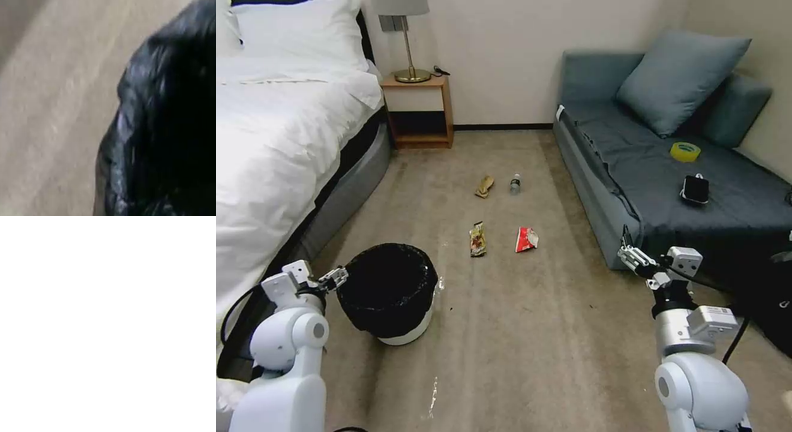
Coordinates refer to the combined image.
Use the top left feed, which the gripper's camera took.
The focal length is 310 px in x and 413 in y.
From where the picture was taken, pixel x=61, y=45 is about 55.0 centimeters away.
In camera coordinates, pixel x=11, y=165 has a depth of 44.8 centimeters.
The distance of pixel x=13, y=146 from pixel x=31, y=186 is about 5.5 centimeters.
